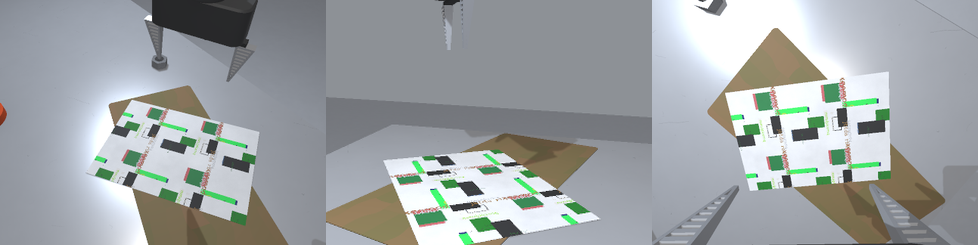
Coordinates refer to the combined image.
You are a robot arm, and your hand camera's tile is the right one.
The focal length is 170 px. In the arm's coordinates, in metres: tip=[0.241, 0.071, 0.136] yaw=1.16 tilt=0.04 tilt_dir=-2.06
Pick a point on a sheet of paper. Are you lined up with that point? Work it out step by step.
Sheet of paper: at (813, 132)
Spot straight below the gripper: (814, 125)
Offset right in the image ≈ -0.001 m
Offset up in the image ≈ -0.013 m
Image right, in the arm's axes = (cos(yaw), sin(yaw)) = (cos(1.16), sin(1.16)) = (0.399, 0.917)
Image up, in the arm's axes = (-sin(yaw), cos(yaw)) = (-0.917, 0.399)
Move = offset right · image right + offset up · image up = -0.001 · (0.399, 0.917) + (-0.013) · (-0.917, 0.399) = (0.012, -0.006) m
Goal = tip + move = (0.241, 0.071) + (0.012, -0.006) = (0.253, 0.065) m
Length of the move = √(0.012² + (-0.006)²) = 0.013 m
Lined up (within 0.02 m)? 0.013 < 0.02, so yes
